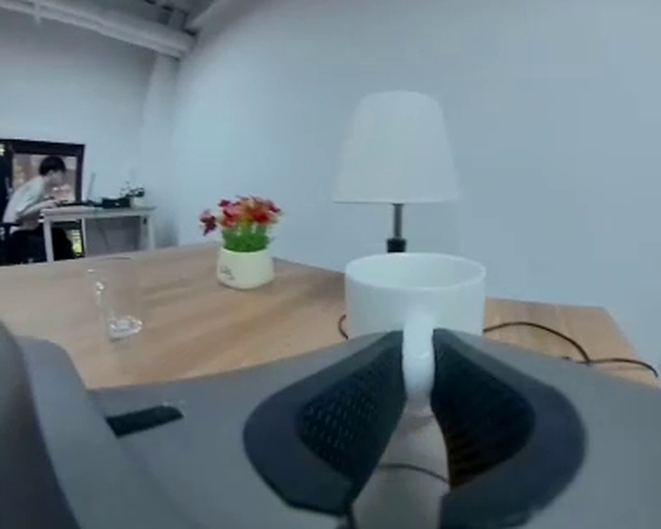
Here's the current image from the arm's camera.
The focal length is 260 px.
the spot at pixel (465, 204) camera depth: 55 centimetres.
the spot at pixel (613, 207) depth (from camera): 33 centimetres.
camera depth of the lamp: 31 centimetres.
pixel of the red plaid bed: No red plaid bed in view.
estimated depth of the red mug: Not found.
